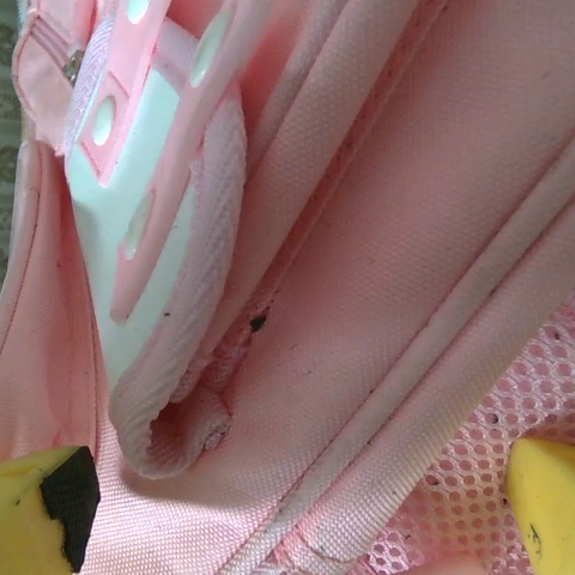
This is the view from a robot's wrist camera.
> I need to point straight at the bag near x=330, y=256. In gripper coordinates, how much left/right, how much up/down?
0.2in right; 1.5in up
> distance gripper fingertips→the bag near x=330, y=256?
1.6in
